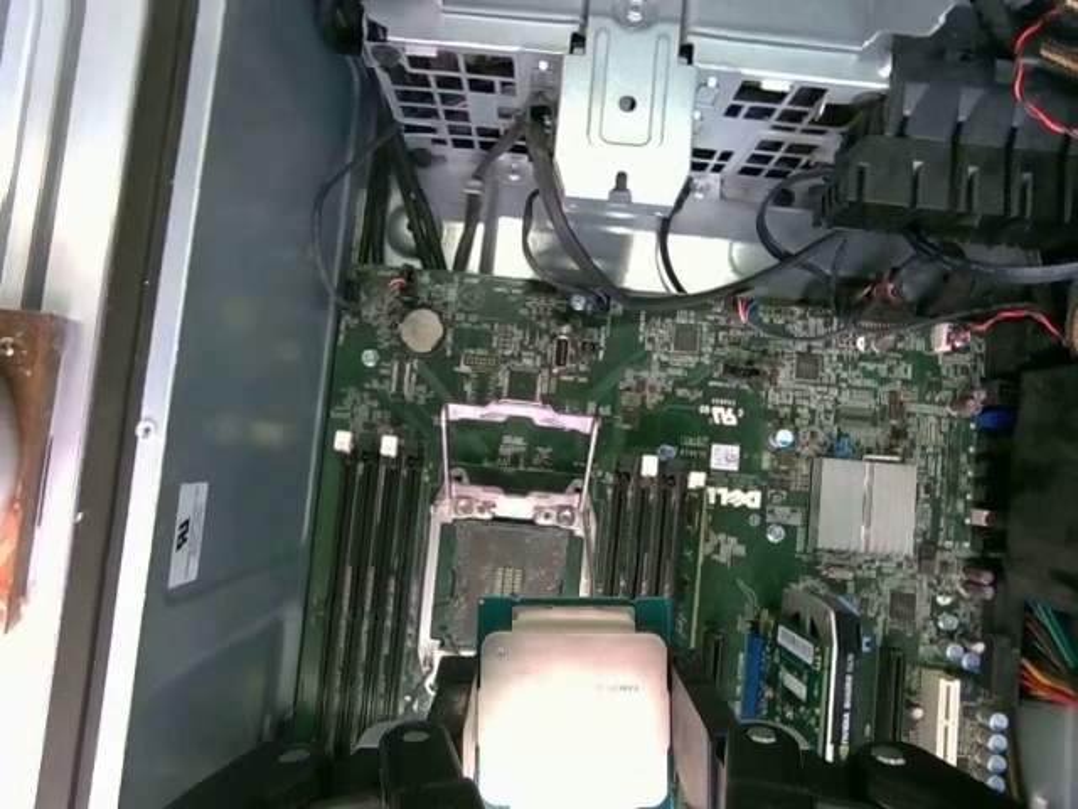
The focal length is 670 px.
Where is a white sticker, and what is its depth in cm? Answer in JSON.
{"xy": [187, 536], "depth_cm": 19.8}
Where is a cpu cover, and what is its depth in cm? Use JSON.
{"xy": [517, 417], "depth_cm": 31.3}
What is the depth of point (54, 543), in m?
0.328
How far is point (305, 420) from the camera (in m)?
0.289
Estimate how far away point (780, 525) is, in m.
0.307
